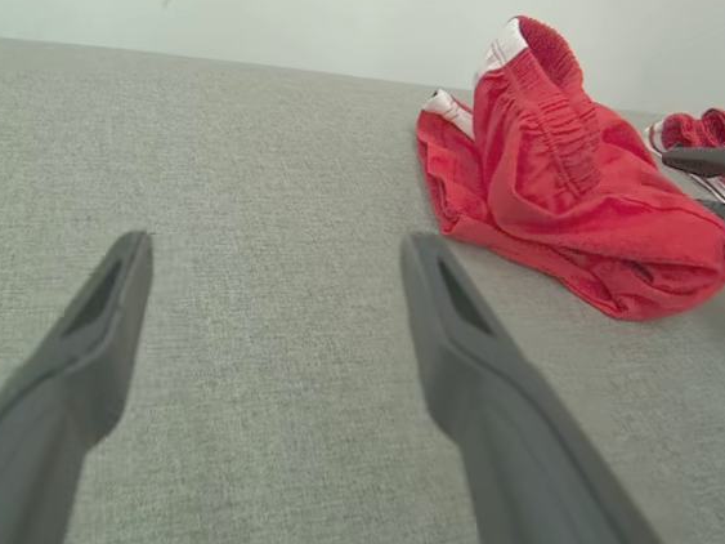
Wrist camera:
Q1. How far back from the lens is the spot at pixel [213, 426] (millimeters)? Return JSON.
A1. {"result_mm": 201}

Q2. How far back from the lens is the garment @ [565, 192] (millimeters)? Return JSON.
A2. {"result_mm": 300}

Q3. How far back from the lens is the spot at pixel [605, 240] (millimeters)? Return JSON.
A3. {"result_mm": 294}

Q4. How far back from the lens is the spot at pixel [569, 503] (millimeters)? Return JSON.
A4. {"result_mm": 65}

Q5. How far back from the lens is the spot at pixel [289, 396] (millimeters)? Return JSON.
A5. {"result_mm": 219}

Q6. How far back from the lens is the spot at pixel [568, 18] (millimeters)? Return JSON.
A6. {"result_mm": 658}

